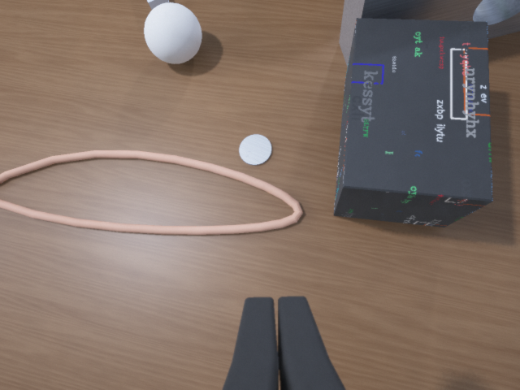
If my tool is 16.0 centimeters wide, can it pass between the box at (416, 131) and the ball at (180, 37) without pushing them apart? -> no
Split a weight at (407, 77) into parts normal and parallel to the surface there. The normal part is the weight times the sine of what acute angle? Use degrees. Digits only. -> 90
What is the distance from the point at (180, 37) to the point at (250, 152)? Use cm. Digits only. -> 9.6
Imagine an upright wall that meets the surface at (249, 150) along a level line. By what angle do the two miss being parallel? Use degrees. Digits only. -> 90
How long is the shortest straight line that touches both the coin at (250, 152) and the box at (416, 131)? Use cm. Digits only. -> 4.8
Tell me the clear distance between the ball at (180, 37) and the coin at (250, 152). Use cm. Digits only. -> 7.7
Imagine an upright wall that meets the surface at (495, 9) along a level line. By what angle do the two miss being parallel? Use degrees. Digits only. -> 75
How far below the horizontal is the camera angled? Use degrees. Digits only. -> 73
